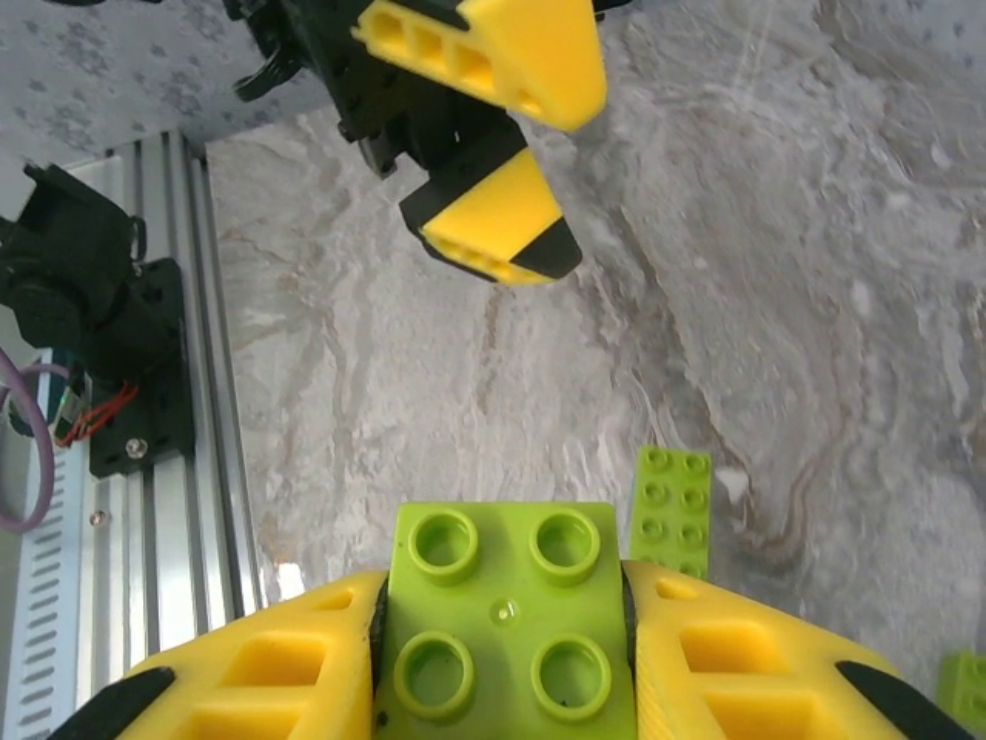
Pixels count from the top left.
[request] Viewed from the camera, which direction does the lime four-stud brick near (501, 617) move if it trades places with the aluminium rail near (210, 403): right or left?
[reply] Left
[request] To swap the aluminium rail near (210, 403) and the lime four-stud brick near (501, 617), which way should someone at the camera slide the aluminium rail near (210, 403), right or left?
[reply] Right
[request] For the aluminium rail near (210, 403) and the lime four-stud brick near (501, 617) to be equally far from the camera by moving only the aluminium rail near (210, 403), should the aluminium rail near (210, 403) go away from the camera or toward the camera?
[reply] Toward the camera
